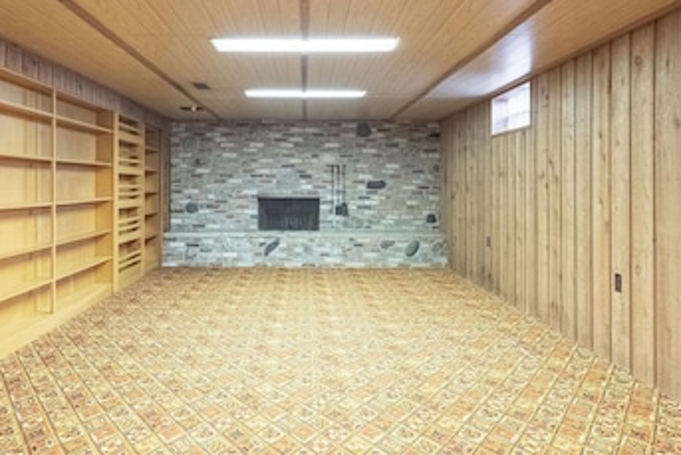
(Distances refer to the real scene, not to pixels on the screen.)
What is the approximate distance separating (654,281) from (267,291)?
11.5ft

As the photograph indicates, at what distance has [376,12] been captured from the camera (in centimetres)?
246

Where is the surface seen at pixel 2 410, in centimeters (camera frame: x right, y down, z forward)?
(-175, 92, 242)

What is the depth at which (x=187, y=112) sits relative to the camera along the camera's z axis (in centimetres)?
591

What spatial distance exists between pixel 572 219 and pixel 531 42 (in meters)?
1.43

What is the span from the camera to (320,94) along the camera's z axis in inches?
190

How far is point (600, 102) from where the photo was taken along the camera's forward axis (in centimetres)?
334

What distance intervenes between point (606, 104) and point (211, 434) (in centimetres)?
313

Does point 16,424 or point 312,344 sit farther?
point 312,344

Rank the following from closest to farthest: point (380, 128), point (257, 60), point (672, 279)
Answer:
point (672, 279) → point (257, 60) → point (380, 128)

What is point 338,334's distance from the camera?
3.84m

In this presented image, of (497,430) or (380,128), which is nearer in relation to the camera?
(497,430)

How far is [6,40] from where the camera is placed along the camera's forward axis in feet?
9.23

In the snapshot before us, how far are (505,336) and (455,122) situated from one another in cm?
337

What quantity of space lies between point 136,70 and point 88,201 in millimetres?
1564

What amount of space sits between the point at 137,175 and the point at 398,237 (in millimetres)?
3590

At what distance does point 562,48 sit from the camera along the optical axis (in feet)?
10.7

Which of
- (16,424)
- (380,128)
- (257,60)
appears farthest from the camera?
(380,128)

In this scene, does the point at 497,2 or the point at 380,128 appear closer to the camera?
the point at 497,2

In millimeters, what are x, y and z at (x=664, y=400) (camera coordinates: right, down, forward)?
(1720, 900, 2859)

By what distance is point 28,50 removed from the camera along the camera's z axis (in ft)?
9.98

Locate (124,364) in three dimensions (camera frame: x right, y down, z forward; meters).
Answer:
(-1.41, 0.86, 3.07)

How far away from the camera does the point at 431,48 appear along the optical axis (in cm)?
318
